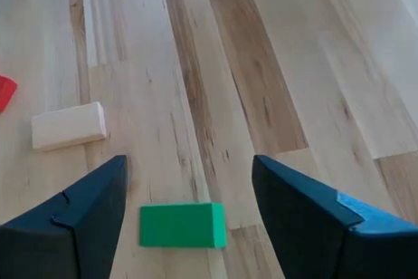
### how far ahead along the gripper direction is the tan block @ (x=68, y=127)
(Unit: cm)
13

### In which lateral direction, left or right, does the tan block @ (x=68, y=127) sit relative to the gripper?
left

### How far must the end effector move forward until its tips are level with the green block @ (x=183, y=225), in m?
0.07

